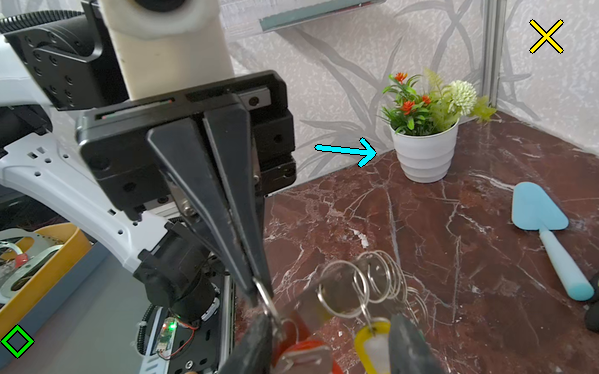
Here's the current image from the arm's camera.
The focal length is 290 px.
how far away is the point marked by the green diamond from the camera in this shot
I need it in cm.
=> 55.4 cm
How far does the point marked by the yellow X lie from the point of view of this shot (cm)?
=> 53.3 cm
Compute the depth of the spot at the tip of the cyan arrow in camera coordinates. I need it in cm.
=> 78.8 cm
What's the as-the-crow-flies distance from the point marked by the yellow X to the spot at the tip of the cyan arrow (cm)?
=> 45.1 cm
